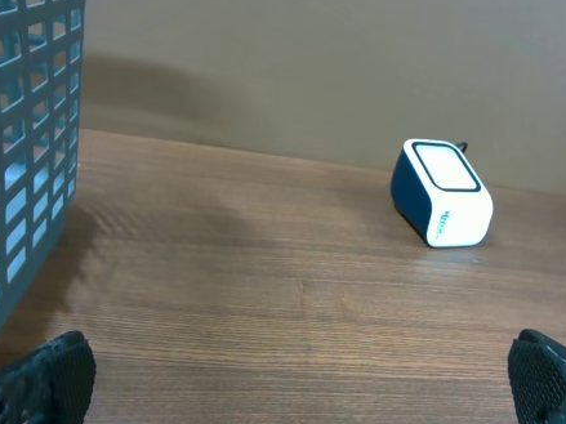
Q1. Which object lies further away from the lens, the spot at (462, 316) or the spot at (477, 126)?
A1. The spot at (477, 126) sits farther back.

Q2. Measure the spot at (166, 376) to the spot at (462, 316), straight line.
A2. 26.0 cm or so.

Q3. The spot at (166, 376) is it farther from camera than the spot at (561, 56)? Yes or no?
A3. No

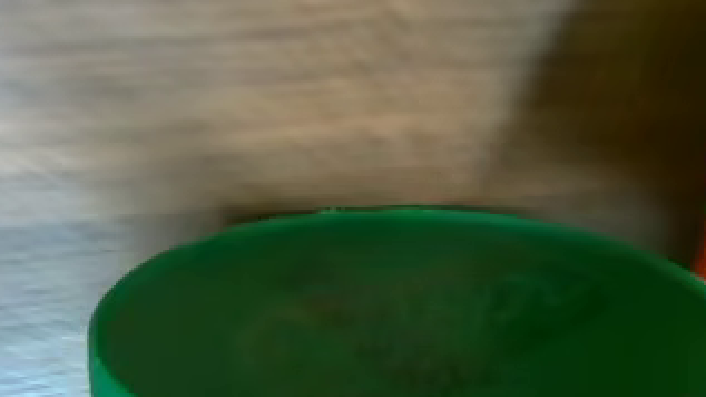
Q4. Measure the spot at (10, 293) to the spot at (667, 148), straight line.
A4. 10.2 cm or so.

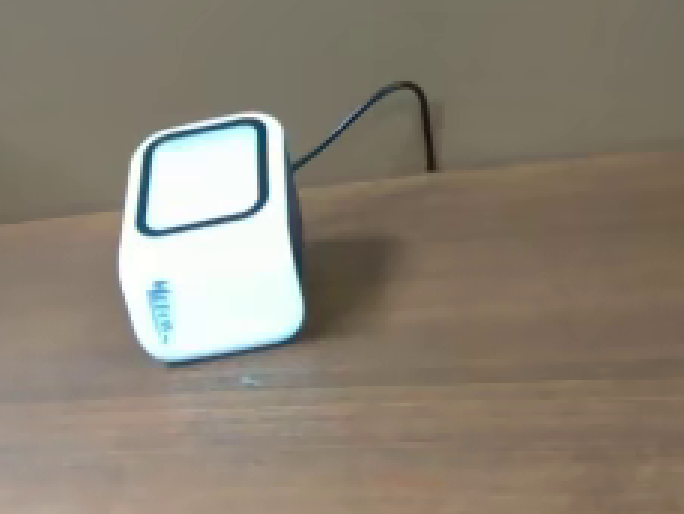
Q5. Measure the spot at (371, 79) to the spot at (61, 318), straight line.
A5. 24.5 cm or so.

